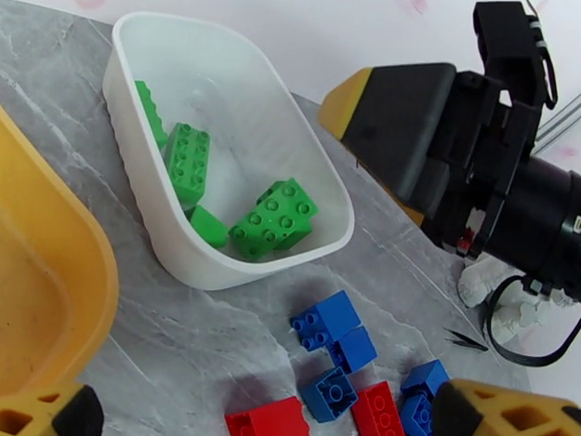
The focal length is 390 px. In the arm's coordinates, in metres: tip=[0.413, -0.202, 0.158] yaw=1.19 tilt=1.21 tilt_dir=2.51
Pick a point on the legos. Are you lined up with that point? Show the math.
Legos: at (266, 424)
Going straight down, the gripper lands at: (126, 431)
Error right in the picture ≈ 0.077 m
Error up in the picture ≈ 0.013 m
Picture right, in the arm's axes = (cos(yaw), sin(yaw)) = (cos(1.19), sin(1.19)) = (0.372, 0.928)
Picture up, in the arm's axes = (-sin(yaw), cos(yaw)) = (-0.928, 0.372)
Move = error right × picture right + error up × picture up = 0.077 × (0.372, 0.928) + 0.013 × (-0.928, 0.372) = (0.017, 0.076) m
New position = tip + move = (0.413, -0.202) + (0.017, 0.076) = (0.430, -0.126) m
Distance to move = √(0.017² + 0.076²) = 0.078 m
Lined up (within 0.02 m)? 0.078 ≥ 0.02, so no
